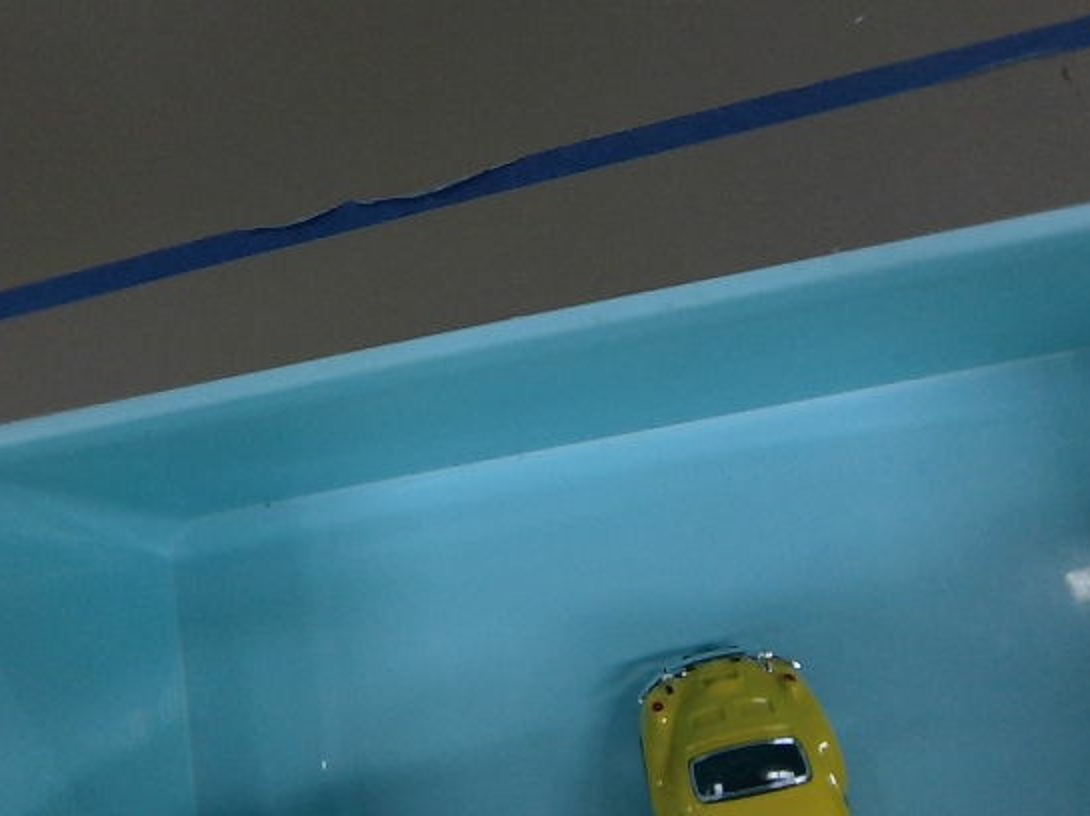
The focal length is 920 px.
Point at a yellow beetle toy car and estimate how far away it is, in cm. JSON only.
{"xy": [735, 727], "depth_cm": 21.8}
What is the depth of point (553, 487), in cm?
26.6
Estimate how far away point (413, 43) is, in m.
0.31
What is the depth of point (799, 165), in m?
0.28
